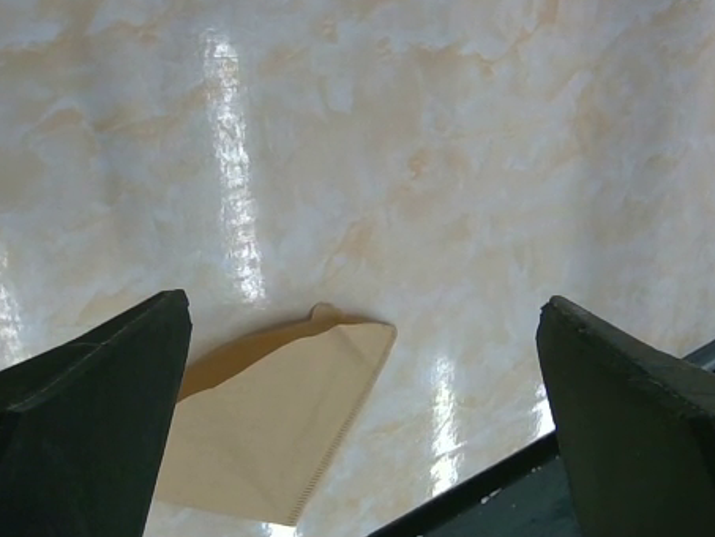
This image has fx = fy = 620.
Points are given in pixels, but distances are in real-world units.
The point at <474, 166> lies at a distance from the point at <529, 100> of about 5.0 centimeters.
The distance from the camera to the point at <474, 166> is 31.9 centimeters.
Measured from the camera, the point at <497, 90> is 31.3 centimeters away.
